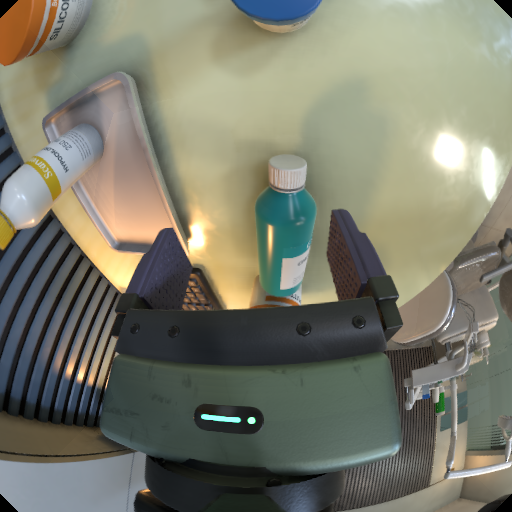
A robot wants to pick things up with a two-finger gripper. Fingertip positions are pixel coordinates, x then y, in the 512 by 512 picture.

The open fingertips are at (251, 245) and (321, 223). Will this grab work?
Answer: Yes

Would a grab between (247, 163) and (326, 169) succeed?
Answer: No

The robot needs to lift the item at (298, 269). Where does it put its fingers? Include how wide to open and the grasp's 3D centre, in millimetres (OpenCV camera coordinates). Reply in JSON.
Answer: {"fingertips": [[249, 230], [319, 235]], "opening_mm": 72, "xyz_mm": [29, -24, 212]}

